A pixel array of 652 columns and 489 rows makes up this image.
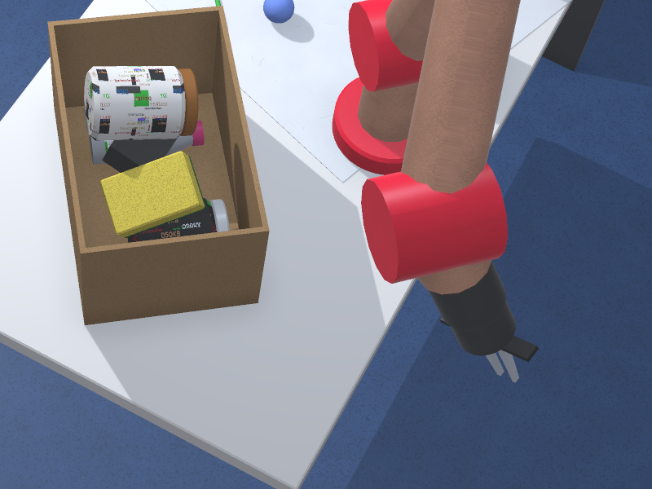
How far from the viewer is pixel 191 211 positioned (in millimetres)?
1740

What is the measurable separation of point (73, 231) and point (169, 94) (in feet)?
0.619

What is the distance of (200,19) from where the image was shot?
182.3 centimetres

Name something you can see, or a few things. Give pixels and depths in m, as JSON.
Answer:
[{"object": "jar", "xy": [140, 103], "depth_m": 1.730}]

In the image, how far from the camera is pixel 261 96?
196.8cm

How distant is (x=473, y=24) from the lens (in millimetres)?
1458

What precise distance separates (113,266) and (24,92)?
1.172ft

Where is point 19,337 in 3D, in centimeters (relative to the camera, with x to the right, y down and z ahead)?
(-34.3, 10.4, 177.6)

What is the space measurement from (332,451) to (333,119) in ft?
2.235

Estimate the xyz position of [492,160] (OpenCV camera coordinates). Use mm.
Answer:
(286, -144, 2720)

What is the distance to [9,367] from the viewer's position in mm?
2439

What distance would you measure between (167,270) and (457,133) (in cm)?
40.2

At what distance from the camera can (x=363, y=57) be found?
179.2 cm

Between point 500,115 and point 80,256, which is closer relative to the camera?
point 80,256

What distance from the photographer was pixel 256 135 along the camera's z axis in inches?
76.38

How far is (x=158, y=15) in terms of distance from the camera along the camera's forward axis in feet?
5.914

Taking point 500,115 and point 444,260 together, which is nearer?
point 444,260

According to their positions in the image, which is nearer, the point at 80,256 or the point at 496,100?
the point at 496,100
